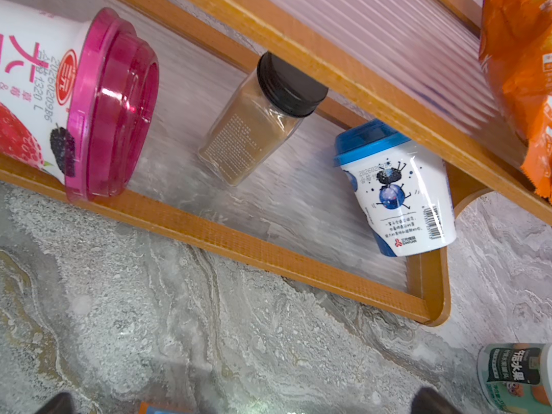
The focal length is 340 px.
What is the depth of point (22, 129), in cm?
16.9
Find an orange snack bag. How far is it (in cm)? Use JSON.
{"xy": [527, 20], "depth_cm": 20.4}
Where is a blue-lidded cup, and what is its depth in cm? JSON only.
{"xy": [394, 173], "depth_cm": 28.7}
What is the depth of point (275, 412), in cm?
26.0
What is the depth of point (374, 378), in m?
0.313
